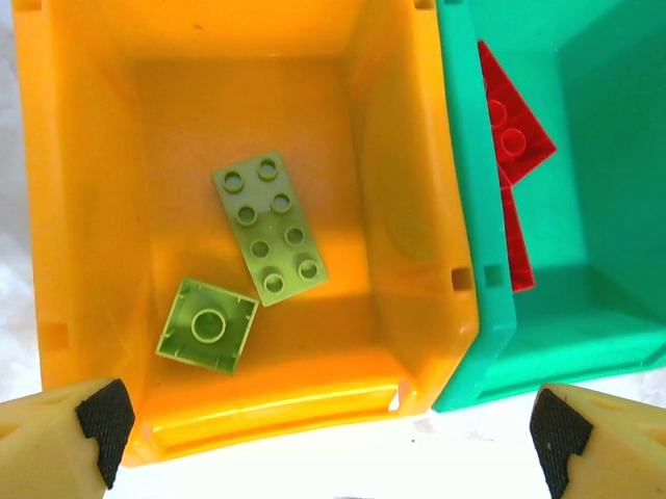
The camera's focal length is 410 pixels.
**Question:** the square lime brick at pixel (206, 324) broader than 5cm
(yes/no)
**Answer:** no

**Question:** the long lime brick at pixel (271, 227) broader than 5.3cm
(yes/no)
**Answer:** no

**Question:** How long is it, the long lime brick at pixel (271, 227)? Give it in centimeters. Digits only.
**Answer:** 6.3

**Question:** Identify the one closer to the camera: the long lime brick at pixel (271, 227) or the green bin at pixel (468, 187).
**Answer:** green bin

